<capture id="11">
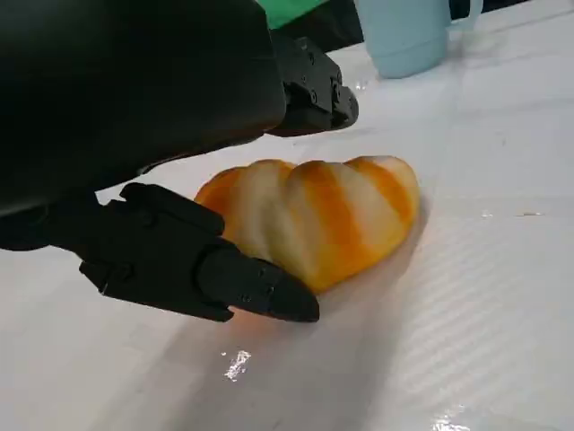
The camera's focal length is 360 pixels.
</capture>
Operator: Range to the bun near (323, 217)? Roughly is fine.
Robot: 135 millimetres, roughly.
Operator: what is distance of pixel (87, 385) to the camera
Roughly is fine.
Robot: 153 millimetres or so.
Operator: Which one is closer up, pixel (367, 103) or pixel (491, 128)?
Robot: Pixel (491, 128).
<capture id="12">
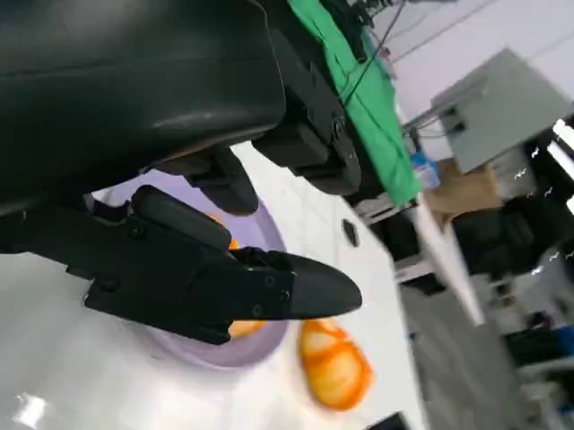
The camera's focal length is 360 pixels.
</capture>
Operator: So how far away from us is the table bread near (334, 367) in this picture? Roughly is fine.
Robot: Roughly 346 millimetres from the viewpoint.
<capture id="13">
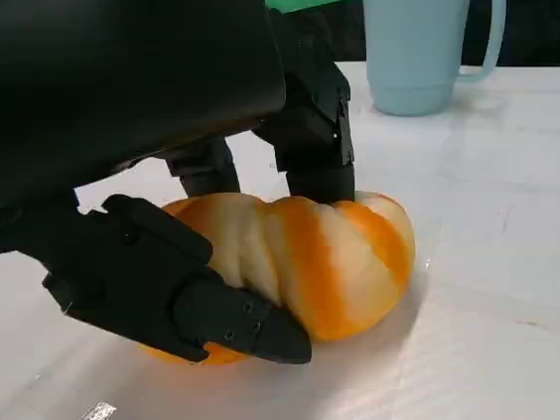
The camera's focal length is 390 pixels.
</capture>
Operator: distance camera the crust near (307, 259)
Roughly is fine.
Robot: Roughly 121 millimetres from the viewpoint.
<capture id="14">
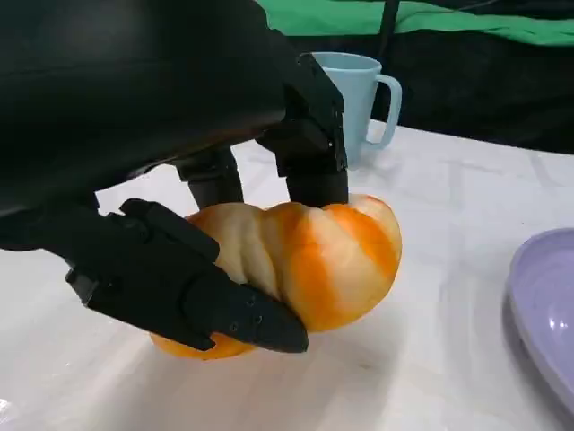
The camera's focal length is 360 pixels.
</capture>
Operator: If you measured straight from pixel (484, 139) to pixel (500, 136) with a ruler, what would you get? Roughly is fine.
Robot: Roughly 25 millimetres in a straight line.
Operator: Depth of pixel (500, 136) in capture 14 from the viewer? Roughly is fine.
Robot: Maybe 627 millimetres.
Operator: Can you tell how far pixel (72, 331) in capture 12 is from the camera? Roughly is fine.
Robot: 199 millimetres, roughly.
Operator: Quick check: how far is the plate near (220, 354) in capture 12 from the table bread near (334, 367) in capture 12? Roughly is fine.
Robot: Straight line: 132 millimetres.
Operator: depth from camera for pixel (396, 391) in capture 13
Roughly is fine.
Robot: Its depth is about 122 millimetres.
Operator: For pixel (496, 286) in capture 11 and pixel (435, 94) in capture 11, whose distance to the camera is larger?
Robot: Pixel (435, 94) in capture 11, I'd say.
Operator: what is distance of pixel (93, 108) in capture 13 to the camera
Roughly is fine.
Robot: I'd say 60 millimetres.
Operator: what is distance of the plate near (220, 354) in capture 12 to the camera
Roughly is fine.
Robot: Roughly 266 millimetres.
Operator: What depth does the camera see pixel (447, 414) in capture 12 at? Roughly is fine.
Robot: Pixel (447, 414) in capture 12 sits about 2207 millimetres away.
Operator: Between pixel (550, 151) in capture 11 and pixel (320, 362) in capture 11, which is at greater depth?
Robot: The farther one is pixel (550, 151) in capture 11.
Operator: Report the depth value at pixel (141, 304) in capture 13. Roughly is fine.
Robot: Somewhere near 87 millimetres.
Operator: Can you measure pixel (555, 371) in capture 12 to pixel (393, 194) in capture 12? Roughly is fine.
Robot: Around 5175 millimetres, point to point.
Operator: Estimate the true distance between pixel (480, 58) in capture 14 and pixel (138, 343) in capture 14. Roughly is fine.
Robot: roughly 666 millimetres
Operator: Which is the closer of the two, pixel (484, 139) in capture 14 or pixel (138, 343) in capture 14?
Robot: It's pixel (138, 343) in capture 14.
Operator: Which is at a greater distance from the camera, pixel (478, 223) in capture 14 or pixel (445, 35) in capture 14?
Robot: Pixel (445, 35) in capture 14 is further.
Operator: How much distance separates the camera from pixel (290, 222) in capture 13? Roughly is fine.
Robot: Depth: 124 millimetres.
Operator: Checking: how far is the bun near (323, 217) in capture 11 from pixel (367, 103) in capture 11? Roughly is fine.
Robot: I'd say 208 millimetres.
